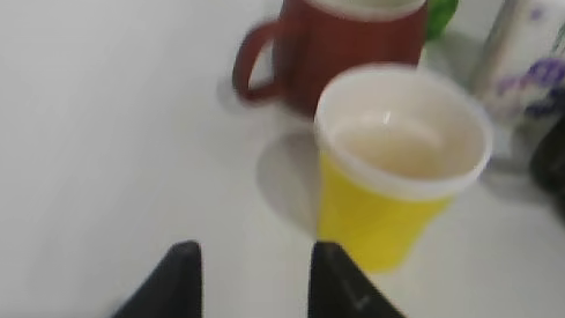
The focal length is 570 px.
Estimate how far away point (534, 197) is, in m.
0.320
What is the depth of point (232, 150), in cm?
33.0
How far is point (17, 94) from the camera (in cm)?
35.1
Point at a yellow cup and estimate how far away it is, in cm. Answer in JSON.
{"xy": [377, 207], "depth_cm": 23.3}
